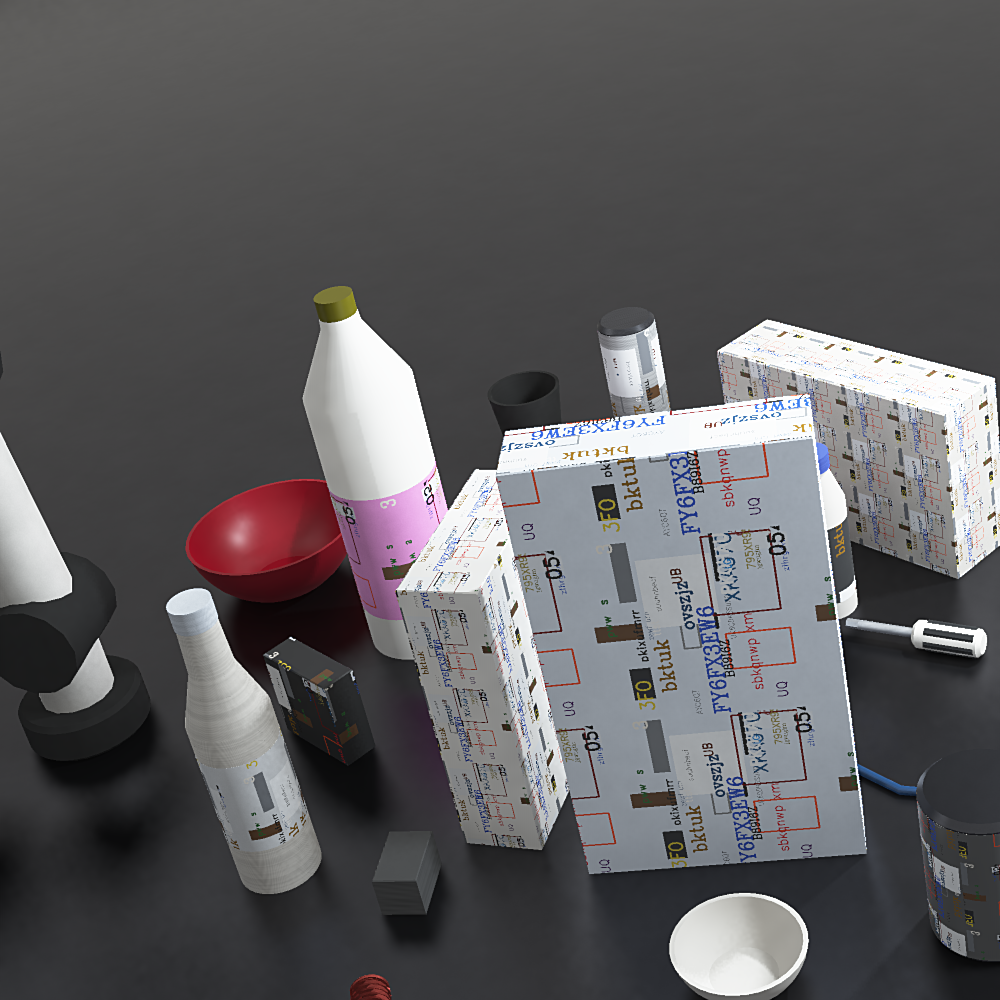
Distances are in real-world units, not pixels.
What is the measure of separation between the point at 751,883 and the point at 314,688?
36.4cm

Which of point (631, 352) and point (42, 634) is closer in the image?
point (42, 634)

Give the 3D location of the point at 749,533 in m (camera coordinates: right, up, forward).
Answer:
(0.147, -0.020, 1.048)

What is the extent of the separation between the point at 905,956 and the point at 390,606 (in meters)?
0.523

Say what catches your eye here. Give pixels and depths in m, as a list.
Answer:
- screwdriver [933,636]: 1.321 m

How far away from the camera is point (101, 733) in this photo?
1.427 m

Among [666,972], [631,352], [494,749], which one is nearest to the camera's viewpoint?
[666,972]

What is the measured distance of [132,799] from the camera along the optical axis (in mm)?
1379

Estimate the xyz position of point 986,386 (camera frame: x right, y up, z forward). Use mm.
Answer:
(371, 86, 1358)

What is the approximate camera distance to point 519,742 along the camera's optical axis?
119.4 cm

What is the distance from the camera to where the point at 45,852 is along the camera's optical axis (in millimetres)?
1344

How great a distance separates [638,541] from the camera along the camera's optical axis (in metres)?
1.059

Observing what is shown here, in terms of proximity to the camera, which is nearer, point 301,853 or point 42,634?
point 301,853

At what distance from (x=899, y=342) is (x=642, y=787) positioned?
29.75 inches

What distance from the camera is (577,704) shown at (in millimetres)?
1129

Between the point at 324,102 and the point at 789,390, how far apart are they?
157.4cm

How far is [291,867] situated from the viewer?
1246 millimetres

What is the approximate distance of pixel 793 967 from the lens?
105.8cm
